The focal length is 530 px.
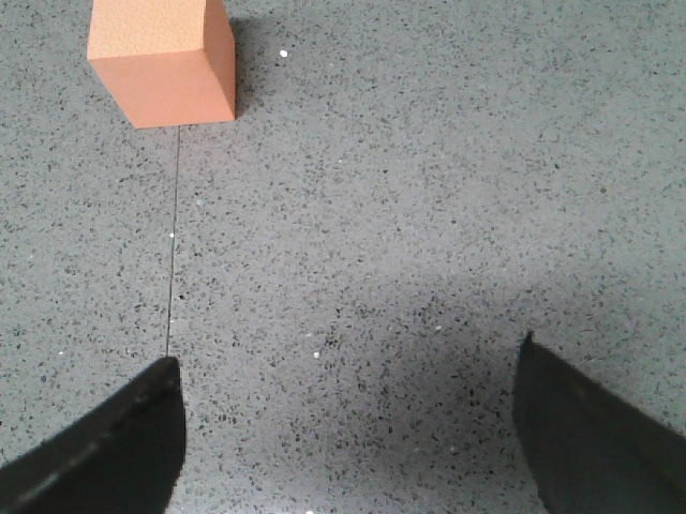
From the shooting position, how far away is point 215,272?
28.4 centimetres

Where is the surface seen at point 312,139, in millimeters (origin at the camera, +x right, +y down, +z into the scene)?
(-16, -62, 311)

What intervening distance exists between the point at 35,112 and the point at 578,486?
35.1 centimetres

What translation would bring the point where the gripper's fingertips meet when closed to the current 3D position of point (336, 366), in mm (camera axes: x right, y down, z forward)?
(-5, 29, 146)

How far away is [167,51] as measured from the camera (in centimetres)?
26.3

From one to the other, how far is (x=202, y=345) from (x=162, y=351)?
0.02m

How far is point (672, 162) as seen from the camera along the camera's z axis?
0.29 m

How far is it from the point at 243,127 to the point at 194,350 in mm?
134

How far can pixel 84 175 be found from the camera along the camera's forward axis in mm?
310

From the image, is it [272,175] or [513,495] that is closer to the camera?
[513,495]

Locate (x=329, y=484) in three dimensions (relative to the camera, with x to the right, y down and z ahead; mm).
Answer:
(-5, 110, 244)

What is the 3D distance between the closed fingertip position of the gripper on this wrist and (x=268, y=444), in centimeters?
15.3

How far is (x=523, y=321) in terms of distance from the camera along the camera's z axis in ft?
0.87

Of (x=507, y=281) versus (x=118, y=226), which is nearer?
(x=507, y=281)

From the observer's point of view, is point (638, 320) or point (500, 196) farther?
point (500, 196)

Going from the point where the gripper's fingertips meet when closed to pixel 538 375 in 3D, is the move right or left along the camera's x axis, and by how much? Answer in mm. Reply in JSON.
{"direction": "right", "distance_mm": 35}

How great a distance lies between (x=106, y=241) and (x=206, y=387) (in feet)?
0.33

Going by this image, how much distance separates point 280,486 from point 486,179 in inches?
7.51

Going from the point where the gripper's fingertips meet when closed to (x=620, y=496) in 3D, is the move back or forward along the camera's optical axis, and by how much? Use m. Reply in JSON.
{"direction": "back", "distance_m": 0.041}

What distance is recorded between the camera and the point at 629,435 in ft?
0.25

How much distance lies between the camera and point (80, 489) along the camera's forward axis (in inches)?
2.86

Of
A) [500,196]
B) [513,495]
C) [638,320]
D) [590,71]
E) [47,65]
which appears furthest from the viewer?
[47,65]

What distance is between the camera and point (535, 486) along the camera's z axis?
0.24m

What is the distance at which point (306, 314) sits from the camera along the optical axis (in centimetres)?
27.3

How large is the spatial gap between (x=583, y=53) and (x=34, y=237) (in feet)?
1.11

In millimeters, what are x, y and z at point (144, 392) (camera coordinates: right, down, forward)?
(-35, 27, 96)

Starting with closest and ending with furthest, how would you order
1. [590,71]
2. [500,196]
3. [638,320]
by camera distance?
[638,320] → [500,196] → [590,71]
